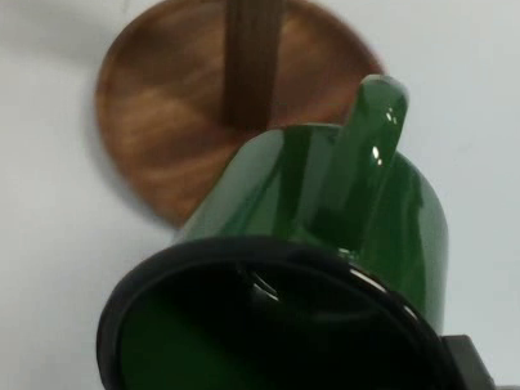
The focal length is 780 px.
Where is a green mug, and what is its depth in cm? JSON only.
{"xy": [291, 304], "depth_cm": 24.4}
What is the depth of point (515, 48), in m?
0.44
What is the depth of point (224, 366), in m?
0.23
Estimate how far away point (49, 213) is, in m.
0.36
